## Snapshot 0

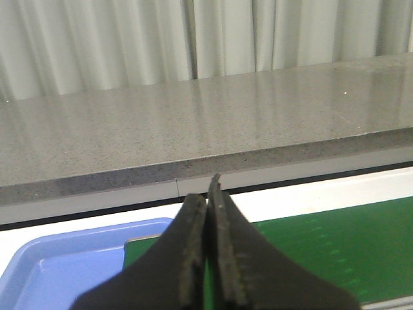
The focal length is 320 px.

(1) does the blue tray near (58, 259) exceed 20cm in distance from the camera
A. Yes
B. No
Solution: A. Yes
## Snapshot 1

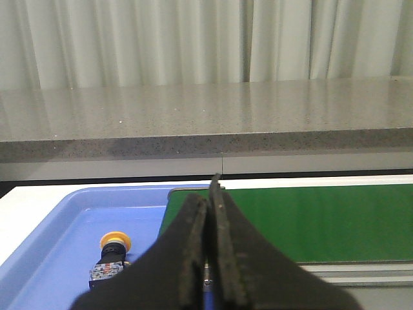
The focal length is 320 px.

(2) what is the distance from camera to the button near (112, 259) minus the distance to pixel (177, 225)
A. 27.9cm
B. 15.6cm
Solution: A. 27.9cm
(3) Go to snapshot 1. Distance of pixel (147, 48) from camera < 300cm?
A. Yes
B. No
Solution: A. Yes
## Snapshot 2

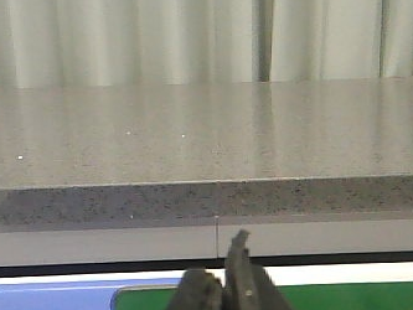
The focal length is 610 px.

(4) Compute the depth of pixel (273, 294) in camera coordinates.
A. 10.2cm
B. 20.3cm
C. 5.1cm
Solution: A. 10.2cm
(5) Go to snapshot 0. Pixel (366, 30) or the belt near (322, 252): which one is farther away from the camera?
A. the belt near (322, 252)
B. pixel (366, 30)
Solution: B. pixel (366, 30)
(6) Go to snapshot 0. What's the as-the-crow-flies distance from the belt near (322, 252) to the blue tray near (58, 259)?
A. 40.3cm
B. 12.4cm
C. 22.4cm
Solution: A. 40.3cm
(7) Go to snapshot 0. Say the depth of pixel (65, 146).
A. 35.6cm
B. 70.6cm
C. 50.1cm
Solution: B. 70.6cm
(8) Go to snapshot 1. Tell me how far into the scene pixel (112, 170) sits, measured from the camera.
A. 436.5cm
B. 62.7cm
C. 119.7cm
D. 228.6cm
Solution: B. 62.7cm
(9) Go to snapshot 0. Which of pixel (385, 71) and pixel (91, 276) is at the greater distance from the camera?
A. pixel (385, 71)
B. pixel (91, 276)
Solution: A. pixel (385, 71)
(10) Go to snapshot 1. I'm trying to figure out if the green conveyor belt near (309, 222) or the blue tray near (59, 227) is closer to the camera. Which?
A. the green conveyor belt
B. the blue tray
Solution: A. the green conveyor belt
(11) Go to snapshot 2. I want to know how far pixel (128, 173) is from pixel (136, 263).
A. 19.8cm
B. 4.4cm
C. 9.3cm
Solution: C. 9.3cm
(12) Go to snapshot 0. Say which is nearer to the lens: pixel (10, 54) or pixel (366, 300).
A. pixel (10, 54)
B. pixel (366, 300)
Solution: B. pixel (366, 300)
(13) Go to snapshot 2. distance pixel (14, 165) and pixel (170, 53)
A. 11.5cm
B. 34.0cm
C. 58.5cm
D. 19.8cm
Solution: C. 58.5cm
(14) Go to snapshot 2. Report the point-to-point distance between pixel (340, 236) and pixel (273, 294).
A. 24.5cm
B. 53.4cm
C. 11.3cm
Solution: B. 53.4cm
